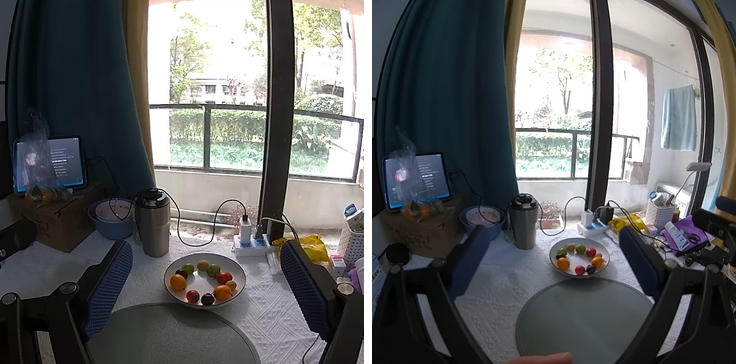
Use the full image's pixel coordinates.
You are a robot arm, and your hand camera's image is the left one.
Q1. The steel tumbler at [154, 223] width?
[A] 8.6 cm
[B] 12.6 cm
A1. A

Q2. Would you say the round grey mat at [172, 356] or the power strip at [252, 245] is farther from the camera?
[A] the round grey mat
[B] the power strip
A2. B

